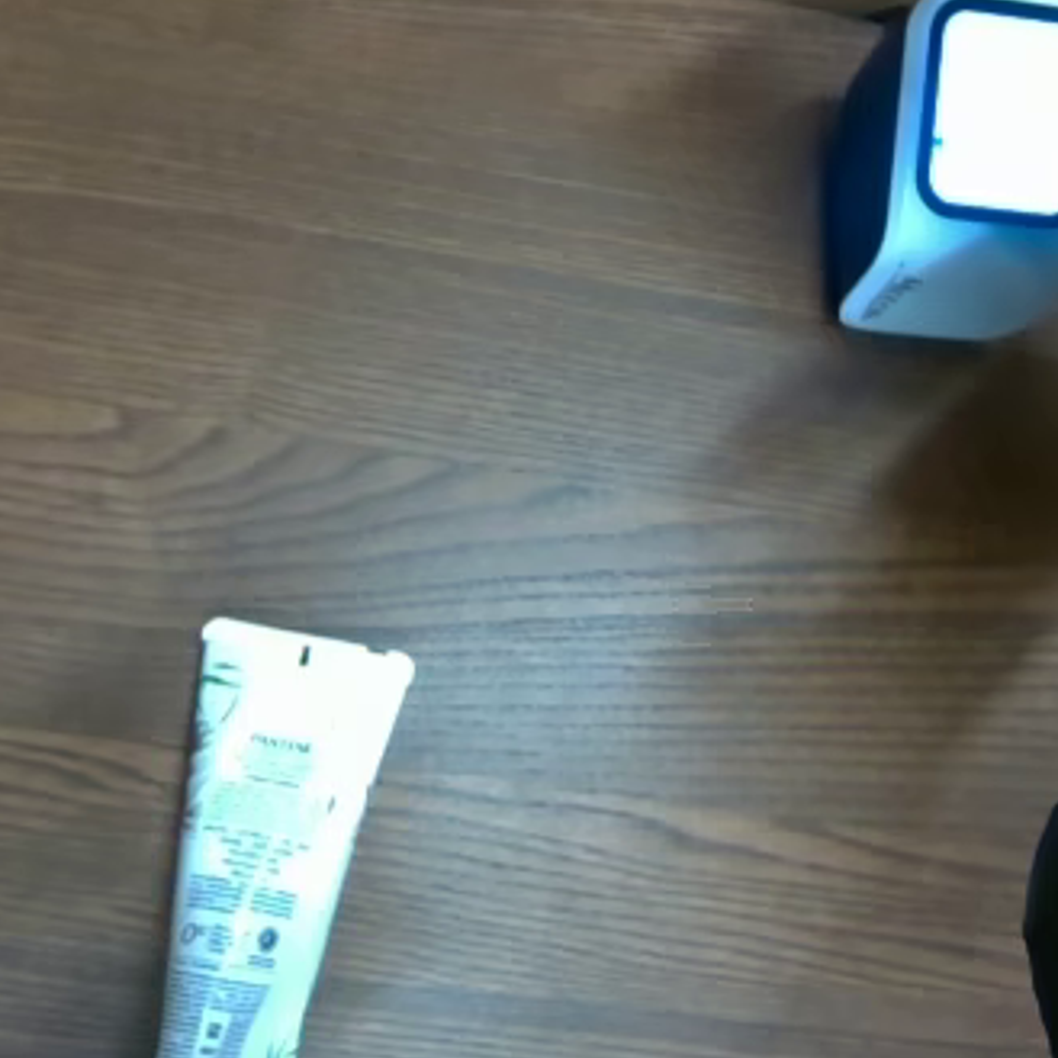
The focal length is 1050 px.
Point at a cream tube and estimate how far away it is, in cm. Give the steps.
Location: (300, 696)
Edges: (180, 839), (350, 858)
Apparent size = √((350 − 180)² + (858 − 839)²) = 171 px
Physical size ≈ 5.7 cm
Depth = focal length × physical size / apparent size = 1050 × 5.7 / 171 = 35.0 cm
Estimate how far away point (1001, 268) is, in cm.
41.3
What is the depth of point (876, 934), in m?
0.395
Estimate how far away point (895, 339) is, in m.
0.463
